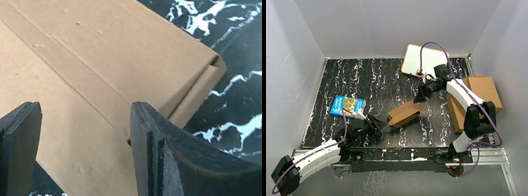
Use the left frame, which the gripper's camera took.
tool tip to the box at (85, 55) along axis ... 6.6 centimetres
